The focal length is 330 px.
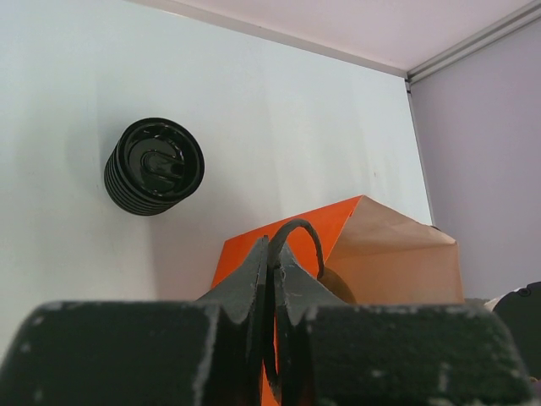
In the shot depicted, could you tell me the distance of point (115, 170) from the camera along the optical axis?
32.8 centimetres

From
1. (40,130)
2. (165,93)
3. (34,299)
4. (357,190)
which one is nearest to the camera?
(34,299)

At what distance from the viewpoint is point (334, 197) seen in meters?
0.59

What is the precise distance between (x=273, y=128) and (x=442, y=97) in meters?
0.49

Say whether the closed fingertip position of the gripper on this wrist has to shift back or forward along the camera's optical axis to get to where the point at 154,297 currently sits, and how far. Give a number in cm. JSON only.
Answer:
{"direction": "forward", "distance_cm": 24.1}

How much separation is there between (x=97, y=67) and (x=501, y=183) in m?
0.77

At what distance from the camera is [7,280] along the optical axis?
1.045 feet

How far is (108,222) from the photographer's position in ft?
1.24

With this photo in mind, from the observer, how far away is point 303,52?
611 millimetres

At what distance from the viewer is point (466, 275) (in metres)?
0.76

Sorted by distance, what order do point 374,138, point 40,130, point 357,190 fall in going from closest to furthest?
point 40,130 → point 357,190 → point 374,138

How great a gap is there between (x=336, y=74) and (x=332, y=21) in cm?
9.6

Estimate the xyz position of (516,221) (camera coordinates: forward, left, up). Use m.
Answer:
(0.676, -0.504, -0.032)

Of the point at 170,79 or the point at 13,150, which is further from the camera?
the point at 170,79

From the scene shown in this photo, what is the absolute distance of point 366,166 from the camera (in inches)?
25.62

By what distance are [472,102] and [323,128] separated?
1.279 feet

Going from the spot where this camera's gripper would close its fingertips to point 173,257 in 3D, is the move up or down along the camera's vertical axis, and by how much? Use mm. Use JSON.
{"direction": "down", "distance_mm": 47}

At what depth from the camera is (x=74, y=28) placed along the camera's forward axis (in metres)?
0.40

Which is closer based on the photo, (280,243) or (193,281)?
(280,243)

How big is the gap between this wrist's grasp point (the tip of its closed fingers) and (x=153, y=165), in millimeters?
241

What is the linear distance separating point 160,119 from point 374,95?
0.52 m

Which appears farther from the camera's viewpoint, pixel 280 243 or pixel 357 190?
pixel 357 190

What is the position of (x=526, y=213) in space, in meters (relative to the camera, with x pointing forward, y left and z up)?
(0.662, -0.512, -0.016)

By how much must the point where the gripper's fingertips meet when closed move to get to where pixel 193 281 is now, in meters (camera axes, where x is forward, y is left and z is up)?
(0.271, 0.100, -0.079)

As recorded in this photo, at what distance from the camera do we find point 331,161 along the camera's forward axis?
599 millimetres

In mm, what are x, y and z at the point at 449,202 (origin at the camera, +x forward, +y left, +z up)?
(788, -422, 7)

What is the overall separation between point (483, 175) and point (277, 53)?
520 mm
